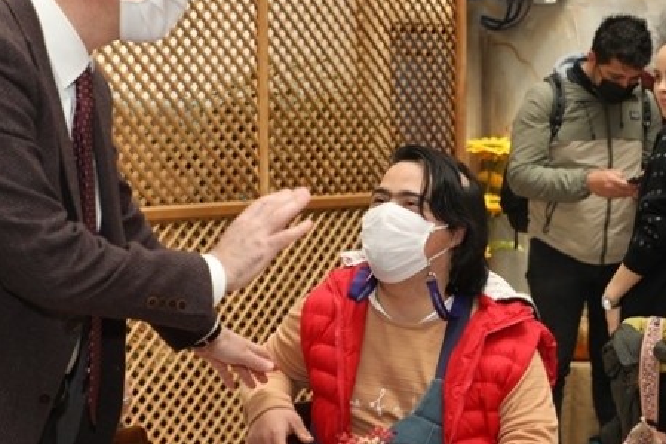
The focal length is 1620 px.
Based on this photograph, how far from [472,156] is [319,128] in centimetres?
96

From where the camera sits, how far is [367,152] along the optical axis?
5.82m

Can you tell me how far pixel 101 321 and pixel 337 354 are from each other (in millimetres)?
746

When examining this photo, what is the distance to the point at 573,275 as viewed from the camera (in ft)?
17.1

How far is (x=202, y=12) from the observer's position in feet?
17.3

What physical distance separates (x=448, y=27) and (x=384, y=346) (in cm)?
335

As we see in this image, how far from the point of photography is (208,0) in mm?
5289

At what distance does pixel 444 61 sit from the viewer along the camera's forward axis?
607 centimetres

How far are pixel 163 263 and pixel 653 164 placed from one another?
2.49 metres

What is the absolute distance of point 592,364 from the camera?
209 inches

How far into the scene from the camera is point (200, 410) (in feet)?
17.8

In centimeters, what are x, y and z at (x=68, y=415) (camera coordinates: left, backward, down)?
(35, -219, 26)

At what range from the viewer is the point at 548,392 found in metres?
2.79

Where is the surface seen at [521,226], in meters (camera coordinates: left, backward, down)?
(-0.63, -5.40, 0.01)

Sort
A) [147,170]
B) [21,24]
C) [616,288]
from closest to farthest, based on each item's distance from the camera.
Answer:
[21,24] → [616,288] → [147,170]

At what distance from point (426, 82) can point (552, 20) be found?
84cm

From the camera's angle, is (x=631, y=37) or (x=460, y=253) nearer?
(x=460, y=253)

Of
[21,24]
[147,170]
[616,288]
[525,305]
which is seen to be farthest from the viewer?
[147,170]

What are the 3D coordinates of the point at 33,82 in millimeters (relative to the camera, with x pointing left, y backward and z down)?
(361, -1991, -168)

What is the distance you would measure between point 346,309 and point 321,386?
5.7 inches

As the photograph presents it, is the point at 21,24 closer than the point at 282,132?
Yes

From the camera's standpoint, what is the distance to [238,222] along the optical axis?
2.16 m

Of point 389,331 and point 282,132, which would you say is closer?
point 389,331
